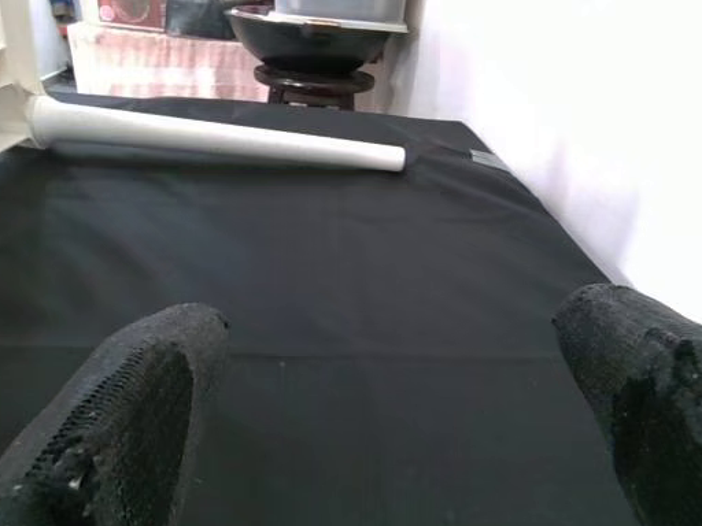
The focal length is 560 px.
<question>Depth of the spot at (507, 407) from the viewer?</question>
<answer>The spot at (507, 407) sits 32.4 centimetres from the camera.</answer>
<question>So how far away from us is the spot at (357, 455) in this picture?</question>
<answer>The distance between the lens and the spot at (357, 455) is 28.3 centimetres.</answer>
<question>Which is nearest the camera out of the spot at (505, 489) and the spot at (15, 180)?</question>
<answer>Between the spot at (505, 489) and the spot at (15, 180), the one closer to the camera is the spot at (505, 489).</answer>
